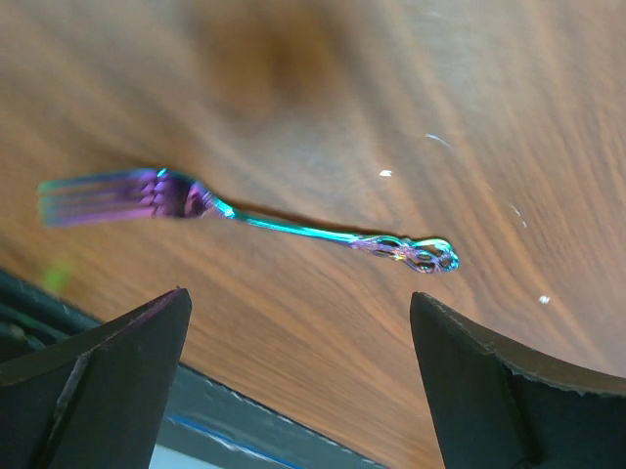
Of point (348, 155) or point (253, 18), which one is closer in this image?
point (253, 18)

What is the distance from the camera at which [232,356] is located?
0.880 feet

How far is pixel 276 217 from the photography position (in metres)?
0.193

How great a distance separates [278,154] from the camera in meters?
0.171

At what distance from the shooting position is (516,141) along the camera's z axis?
173 mm

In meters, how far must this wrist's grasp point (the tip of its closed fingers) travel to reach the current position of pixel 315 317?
0.100

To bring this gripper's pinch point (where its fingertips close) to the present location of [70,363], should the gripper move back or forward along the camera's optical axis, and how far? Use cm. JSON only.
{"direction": "back", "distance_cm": 7.0}

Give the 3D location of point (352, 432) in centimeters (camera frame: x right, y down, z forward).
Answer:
(3.1, 18.4, 35.9)

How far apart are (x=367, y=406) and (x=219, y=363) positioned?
5.37 inches

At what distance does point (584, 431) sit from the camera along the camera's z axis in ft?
0.182

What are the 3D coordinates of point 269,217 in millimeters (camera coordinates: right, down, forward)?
(-25, -10, 193)

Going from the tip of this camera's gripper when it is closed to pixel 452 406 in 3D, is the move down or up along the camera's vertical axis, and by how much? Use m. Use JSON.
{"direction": "down", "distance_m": 0.023}

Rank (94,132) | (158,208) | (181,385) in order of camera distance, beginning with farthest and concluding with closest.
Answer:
(181,385) > (158,208) > (94,132)

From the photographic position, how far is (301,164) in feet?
0.573

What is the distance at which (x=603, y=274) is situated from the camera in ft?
0.766

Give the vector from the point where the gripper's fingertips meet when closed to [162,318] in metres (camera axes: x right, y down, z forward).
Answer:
(-0.043, 0.002, -0.024)

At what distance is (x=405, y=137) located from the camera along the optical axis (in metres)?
0.169

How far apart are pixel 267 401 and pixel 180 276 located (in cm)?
15.2

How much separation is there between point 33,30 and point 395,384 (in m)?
0.304

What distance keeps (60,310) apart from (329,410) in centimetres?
22.0

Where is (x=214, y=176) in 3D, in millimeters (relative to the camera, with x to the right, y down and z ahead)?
(-48, -28, 176)

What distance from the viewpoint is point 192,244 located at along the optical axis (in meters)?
0.202

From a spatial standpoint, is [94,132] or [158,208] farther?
[158,208]

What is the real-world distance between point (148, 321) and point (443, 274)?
168 mm

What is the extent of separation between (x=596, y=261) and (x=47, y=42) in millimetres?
292

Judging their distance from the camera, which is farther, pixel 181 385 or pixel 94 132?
pixel 181 385

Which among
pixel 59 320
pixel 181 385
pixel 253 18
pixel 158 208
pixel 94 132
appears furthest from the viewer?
pixel 181 385
